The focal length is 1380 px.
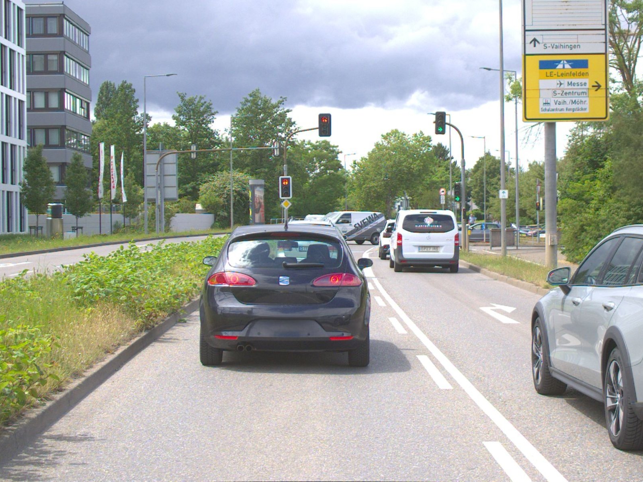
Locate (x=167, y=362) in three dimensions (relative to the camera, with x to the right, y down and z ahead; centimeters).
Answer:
(-160, 126, 1431)

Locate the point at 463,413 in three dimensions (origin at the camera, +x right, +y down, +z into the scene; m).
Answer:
(1.12, 1.36, 10.94)

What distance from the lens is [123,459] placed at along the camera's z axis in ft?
28.2

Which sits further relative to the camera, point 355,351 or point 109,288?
point 109,288

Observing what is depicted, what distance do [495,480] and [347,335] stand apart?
16.5 feet

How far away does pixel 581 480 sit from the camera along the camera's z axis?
8189 millimetres

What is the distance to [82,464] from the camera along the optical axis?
27.6 feet

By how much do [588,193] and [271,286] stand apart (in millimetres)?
47739

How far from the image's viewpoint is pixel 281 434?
9.81 meters

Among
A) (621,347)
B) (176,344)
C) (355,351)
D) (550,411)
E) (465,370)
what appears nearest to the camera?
(621,347)

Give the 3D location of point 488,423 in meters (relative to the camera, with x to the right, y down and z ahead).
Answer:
(1.25, 1.36, 10.30)

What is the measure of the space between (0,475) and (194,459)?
1.33 metres

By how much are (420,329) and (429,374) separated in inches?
212

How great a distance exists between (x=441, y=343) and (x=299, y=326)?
13.9 feet

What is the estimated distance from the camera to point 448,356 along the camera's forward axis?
50.4 feet

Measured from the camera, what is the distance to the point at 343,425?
10.3 metres

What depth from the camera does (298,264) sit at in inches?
546

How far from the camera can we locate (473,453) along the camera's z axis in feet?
29.6

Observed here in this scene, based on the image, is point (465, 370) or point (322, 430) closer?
point (322, 430)

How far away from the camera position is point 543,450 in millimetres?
9077

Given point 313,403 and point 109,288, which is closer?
point 313,403

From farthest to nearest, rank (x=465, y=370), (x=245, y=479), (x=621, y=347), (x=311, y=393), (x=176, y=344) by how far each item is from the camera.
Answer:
(x=176, y=344), (x=465, y=370), (x=311, y=393), (x=621, y=347), (x=245, y=479)

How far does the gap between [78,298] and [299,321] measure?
375cm
